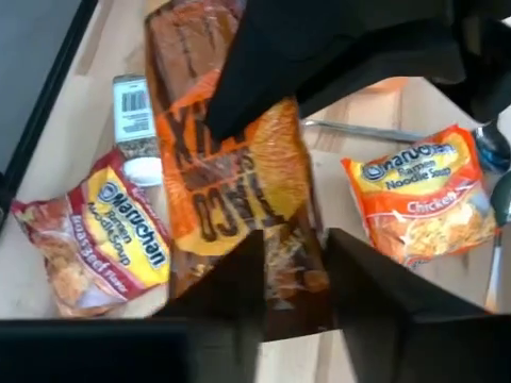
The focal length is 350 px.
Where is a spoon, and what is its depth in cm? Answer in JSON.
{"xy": [509, 195], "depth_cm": 32.6}
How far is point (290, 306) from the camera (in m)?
0.095
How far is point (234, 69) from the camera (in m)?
0.103
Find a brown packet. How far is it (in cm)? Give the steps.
Pixel: (236, 180)
Edge pixels: (164, 177), (310, 160)
Size in the image = sqrt((310 - 164)^2 + (177 - 160)^2) = 147 px
Physical size ≈ 4.9 cm
Depth = focal length * physical size / size in the image = 350 * 4.9 / 147 = 11.7 cm
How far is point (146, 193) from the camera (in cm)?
34.5
